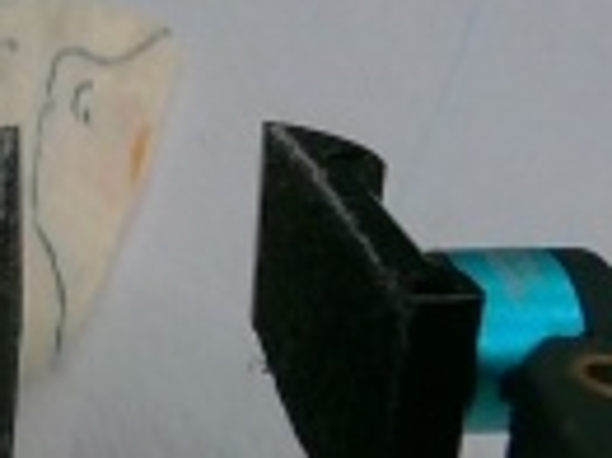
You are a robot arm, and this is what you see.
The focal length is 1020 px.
What's the distance to the point at (548,221) from the camera position (mm)?
Answer:
215
What's the distance to the point at (175,376) from the camera position (mm)?
Answer:
170
What's the distance to the point at (497,268) from the camera position (mm)?
Answer:
86
What's the distance to the point at (44,217) from the camera position (mm)?
Answer:
177
What's the distance to the point at (590,348) from the camera position (mm)?
Answer:
79
What's the distance to the point at (478,226) from the camera position (mm)?
Answer:
208
How far do you reckon the point at (497,268) is from the point at (478,226) (mm)?
Answer:
123
